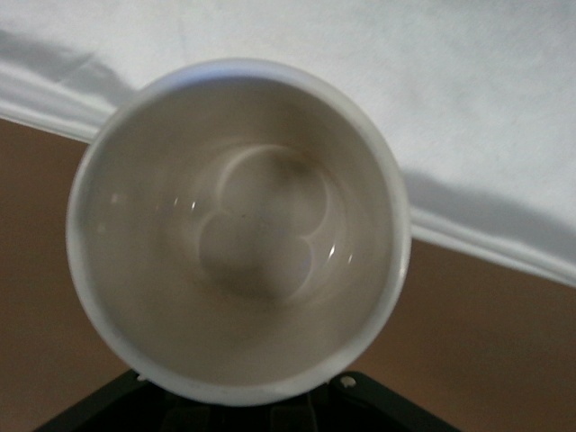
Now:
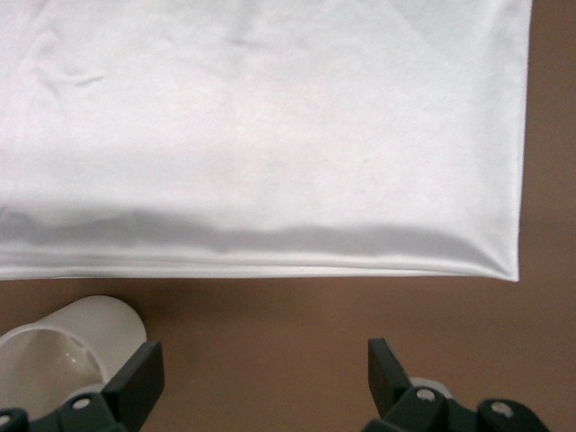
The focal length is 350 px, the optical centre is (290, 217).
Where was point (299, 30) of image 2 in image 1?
out of view
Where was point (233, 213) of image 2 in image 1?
hidden
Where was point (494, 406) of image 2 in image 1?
on the gripper
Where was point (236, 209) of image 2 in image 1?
hidden
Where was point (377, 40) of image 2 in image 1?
out of view
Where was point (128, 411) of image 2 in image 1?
on the gripper
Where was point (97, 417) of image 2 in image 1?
on the gripper
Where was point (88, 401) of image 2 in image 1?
on the gripper
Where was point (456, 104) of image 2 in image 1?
out of view
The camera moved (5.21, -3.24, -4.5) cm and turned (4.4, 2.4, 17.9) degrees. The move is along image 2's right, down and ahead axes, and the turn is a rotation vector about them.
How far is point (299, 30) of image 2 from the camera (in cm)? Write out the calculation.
Same point in image 1: out of view, so can't triangulate
Depth ≈ 31.2 cm
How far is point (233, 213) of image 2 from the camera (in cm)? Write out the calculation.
Same point in image 1: hidden, so can't triangulate
Depth ≈ 31.2 cm
